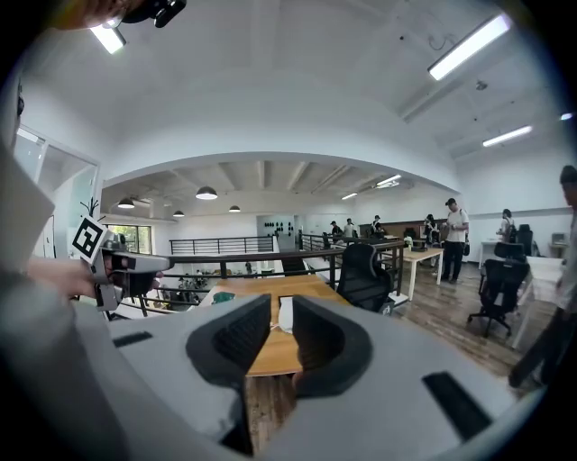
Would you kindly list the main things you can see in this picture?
I can see a gripper with dark fingers, a wooden table, black office chairs, desks, railings, ceiling lights, a black-and-white square marker and several people.

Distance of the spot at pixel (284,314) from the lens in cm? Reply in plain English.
The depth is 70 cm.

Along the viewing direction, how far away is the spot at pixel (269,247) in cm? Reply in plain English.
About 700 cm.

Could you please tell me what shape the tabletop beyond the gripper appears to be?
The tabletop looks rectangular.

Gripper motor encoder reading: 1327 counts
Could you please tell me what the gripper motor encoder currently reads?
1327 counts

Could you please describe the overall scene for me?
This is a wide, fisheye view of a bright indoor workspace with white walls and a wood-look floor. A gripper's dark fingers are in the foreground in front of a wooden table, with railings behind it. Several people are standing around the desks and chairs on the right and in the background.

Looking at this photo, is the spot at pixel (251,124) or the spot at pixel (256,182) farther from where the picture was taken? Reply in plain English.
The farther one is the spot at pixel (256,182).

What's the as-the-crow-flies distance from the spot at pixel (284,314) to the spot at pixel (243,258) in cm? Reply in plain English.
About 87 cm, straight-line.

